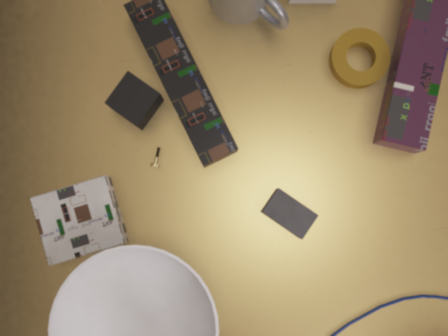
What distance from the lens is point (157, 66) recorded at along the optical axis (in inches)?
24.11

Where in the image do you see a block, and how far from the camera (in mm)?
(289,213), 608 mm

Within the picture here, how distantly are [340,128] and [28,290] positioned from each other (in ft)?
1.27

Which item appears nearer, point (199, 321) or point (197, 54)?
point (199, 321)

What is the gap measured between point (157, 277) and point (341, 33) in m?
0.34

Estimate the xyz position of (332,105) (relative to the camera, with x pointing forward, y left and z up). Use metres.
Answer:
(0.650, -0.120, 0.070)

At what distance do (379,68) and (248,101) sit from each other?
0.15m

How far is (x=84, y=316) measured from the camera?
2.032 ft

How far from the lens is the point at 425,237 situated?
641mm

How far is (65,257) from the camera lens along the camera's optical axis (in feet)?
2.00

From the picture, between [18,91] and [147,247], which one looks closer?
[147,247]

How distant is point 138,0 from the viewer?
0.62 meters

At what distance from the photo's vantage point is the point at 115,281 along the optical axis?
62.9cm

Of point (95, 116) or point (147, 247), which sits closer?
point (147, 247)

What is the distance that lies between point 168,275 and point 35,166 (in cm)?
19.0

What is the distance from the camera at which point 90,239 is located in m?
0.61

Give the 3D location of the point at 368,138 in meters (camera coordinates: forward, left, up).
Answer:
(0.648, -0.160, 0.033)

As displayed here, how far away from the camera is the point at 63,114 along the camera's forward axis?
2.130ft
